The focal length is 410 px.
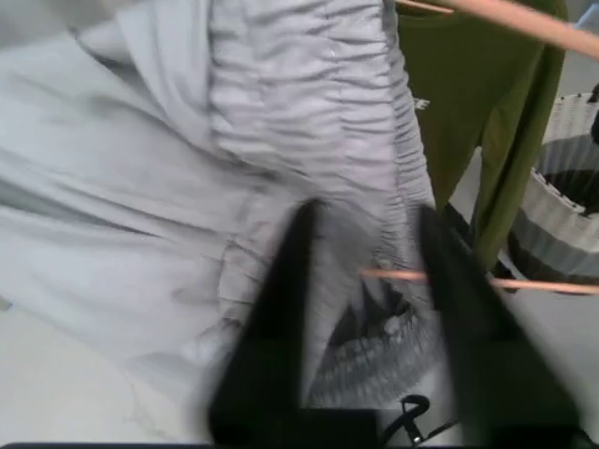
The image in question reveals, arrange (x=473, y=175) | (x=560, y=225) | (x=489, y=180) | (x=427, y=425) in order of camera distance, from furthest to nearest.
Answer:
(x=473, y=175) > (x=427, y=425) > (x=560, y=225) > (x=489, y=180)

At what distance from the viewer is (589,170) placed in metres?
1.040

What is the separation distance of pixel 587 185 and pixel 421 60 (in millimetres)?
890

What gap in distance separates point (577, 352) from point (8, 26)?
1559mm

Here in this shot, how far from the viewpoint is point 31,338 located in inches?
56.93

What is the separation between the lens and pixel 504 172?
0.579 metres

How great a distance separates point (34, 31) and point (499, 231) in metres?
1.044

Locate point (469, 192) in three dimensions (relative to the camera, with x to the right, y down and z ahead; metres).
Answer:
(0.556, -0.104, 1.264)

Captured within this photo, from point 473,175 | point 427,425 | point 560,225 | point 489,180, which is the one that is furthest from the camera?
point 473,175

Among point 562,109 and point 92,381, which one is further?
point 92,381

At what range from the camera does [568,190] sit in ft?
3.556

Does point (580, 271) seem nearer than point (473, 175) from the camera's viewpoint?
Yes

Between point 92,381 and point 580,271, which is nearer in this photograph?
point 580,271

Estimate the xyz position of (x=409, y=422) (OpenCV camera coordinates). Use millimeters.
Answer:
(287, 510, 1010)

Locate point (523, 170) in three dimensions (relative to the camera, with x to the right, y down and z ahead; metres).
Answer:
(0.324, -0.079, 0.553)

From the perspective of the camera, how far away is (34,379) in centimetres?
136.9

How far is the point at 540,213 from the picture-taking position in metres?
0.824

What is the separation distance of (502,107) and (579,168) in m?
0.786

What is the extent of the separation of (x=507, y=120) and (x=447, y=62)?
104mm

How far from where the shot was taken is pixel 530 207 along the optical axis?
0.849 m

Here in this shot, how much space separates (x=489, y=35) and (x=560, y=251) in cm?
65.3

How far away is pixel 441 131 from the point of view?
0.559 m

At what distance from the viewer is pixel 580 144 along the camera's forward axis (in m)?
0.965
